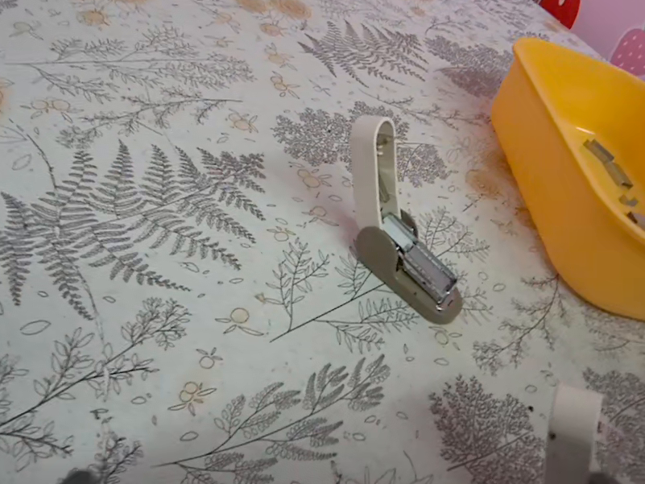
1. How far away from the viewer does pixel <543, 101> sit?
about 370 mm
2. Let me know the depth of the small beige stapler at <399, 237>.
about 297 mm
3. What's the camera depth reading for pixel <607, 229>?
about 310 mm
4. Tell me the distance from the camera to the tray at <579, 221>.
about 330 mm
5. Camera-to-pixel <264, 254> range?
about 288 mm
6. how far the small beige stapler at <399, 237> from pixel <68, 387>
about 170 mm
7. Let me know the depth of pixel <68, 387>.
about 215 mm
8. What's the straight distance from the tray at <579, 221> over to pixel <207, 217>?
about 224 mm
